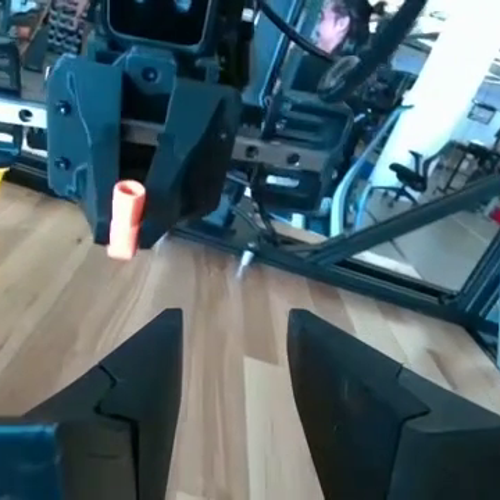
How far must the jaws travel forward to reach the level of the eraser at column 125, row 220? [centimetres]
5.5 centimetres
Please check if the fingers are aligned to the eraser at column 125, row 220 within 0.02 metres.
nope
